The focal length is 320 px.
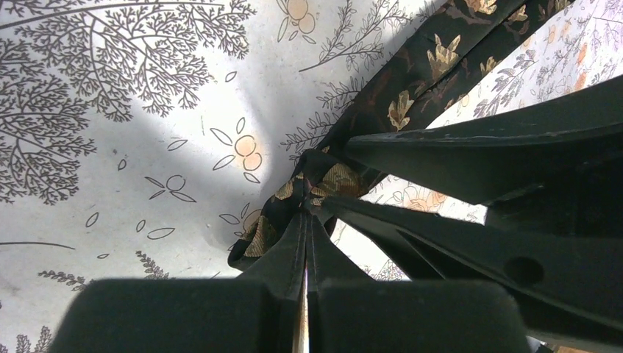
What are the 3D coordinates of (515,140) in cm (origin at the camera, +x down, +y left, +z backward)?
(-1.3, -7.1, -10.9)

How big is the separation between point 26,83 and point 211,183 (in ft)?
0.209

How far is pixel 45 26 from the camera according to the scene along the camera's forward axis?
0.288 feet

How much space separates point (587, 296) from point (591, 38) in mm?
392

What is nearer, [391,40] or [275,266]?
[275,266]

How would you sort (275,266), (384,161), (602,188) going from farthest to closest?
(384,161), (602,188), (275,266)

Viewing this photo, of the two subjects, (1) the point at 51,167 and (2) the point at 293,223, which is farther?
(2) the point at 293,223

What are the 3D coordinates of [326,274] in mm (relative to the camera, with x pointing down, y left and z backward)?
(24, -4, -79)

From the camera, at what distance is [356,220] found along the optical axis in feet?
0.424

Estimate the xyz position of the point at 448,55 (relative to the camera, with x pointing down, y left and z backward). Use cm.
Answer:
(-6.8, -7.7, -17.6)

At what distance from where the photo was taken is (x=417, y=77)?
168mm

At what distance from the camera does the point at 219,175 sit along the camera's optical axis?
0.428ft

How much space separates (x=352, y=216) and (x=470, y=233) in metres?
0.045

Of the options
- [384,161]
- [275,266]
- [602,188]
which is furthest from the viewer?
[384,161]

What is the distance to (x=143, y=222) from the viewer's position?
0.118 meters

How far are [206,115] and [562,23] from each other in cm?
33.2

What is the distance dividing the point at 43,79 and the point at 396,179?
0.576ft

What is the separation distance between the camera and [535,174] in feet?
0.395

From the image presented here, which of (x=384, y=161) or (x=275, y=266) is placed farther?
(x=384, y=161)

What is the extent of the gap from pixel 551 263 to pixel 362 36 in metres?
0.122

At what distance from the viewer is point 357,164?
0.160m

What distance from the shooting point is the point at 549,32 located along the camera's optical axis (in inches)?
10.77

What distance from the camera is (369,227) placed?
0.128 m
